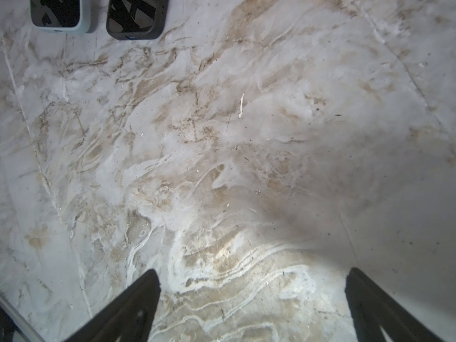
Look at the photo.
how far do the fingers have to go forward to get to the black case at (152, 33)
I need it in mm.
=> 161 mm
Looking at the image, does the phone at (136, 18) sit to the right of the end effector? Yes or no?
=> no
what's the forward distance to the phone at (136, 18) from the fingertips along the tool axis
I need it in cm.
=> 17.2 cm
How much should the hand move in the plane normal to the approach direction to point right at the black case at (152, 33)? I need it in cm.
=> 9.6 cm left / 11.4 cm up
